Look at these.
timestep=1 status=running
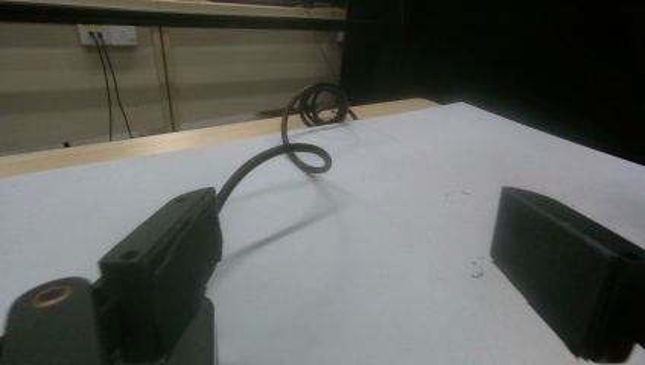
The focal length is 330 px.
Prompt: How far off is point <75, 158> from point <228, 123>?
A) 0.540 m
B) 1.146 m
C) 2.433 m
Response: B

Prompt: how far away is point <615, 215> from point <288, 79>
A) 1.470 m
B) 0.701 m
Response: A

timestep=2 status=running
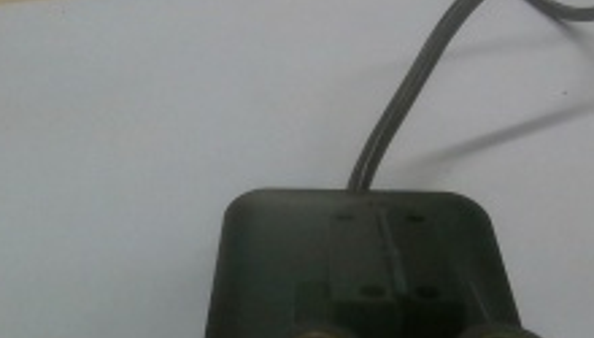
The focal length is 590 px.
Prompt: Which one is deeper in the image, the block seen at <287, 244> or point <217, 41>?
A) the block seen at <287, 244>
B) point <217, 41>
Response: B

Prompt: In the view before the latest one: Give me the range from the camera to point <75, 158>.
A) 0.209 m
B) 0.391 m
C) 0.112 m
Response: B

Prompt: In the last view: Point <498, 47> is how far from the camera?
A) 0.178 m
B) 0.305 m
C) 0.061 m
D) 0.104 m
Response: B

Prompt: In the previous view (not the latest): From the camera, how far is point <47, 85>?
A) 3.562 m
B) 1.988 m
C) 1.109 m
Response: C

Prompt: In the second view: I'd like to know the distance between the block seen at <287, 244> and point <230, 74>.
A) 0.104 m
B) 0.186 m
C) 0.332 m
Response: B

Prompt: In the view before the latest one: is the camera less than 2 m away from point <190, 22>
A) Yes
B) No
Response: A

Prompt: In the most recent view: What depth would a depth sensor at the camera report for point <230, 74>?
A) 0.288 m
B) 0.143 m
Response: A

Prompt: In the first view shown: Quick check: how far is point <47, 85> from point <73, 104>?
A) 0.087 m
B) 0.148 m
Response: A

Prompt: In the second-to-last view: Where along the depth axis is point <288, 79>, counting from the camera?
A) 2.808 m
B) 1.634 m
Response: B

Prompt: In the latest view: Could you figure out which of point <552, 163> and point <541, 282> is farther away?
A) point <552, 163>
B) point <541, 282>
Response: A

